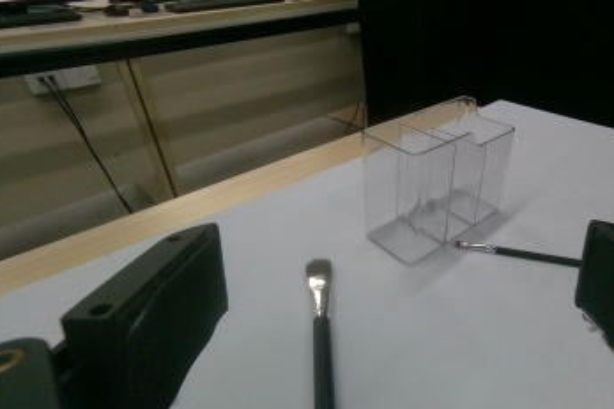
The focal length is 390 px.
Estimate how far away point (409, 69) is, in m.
1.271
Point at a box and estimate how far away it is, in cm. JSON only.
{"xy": [437, 177], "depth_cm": 28.1}
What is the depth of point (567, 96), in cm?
92.4
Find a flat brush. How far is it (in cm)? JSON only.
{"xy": [319, 340], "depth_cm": 24.5}
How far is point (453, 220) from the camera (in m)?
0.323
